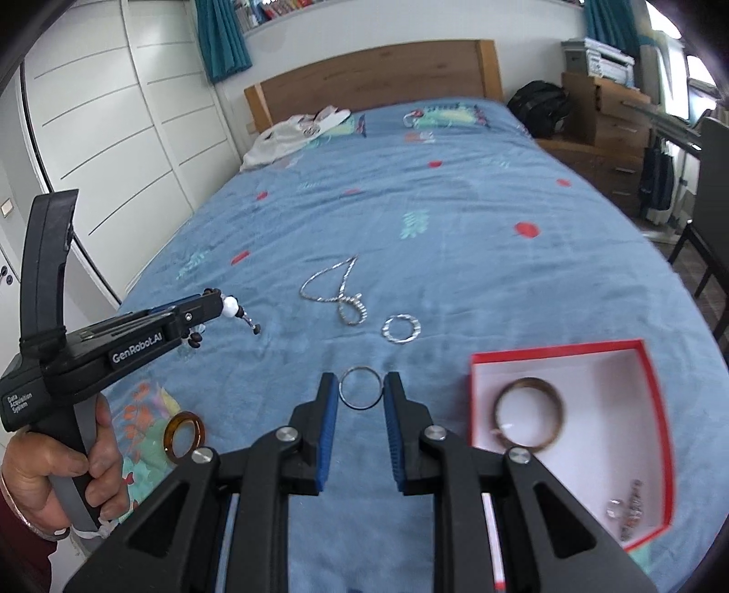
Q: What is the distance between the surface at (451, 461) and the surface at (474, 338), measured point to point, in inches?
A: approx. 9.7 in
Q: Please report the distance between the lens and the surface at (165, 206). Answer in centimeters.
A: approx. 113.6 cm
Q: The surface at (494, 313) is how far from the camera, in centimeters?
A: approx. 30.4 cm
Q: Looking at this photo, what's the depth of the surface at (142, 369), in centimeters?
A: approx. 38.6 cm
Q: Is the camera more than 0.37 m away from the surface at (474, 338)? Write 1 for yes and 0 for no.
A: 0
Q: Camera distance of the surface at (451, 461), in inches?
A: approx. 2.4 in
